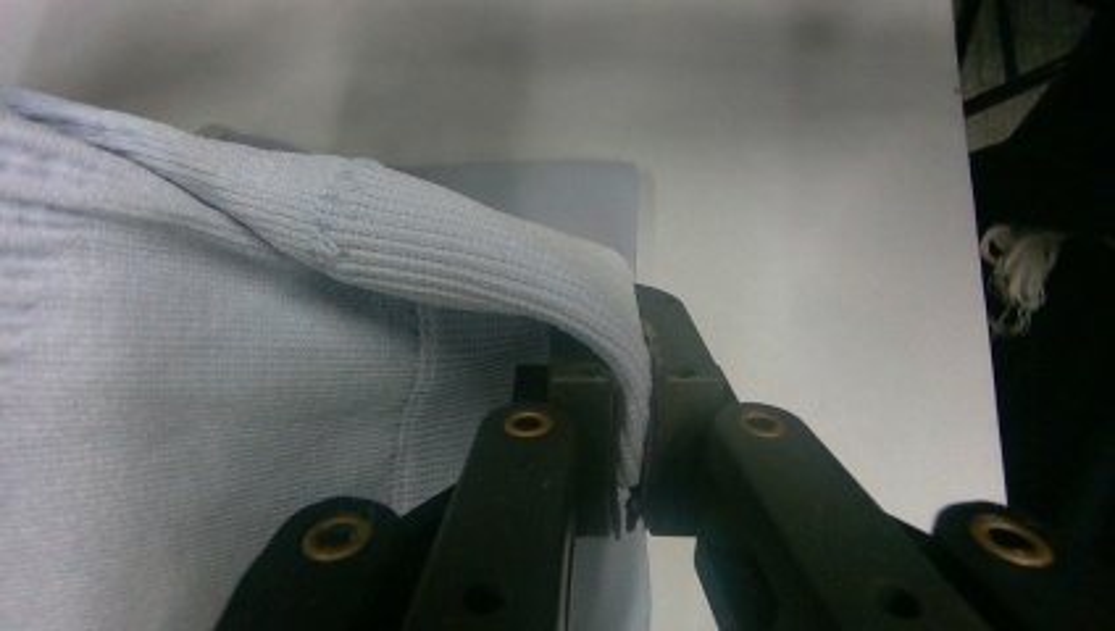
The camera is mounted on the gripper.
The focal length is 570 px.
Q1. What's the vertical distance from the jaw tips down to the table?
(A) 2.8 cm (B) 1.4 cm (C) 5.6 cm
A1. C

